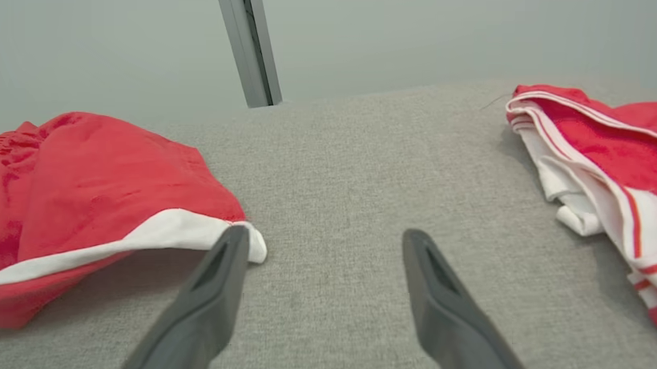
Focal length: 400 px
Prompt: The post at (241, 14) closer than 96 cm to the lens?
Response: yes

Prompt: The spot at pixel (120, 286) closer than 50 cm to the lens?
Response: yes

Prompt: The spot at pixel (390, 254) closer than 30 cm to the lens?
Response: yes

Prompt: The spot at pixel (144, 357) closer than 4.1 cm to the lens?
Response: no

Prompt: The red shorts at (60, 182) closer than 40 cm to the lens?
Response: yes

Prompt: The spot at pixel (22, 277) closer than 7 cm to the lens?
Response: no

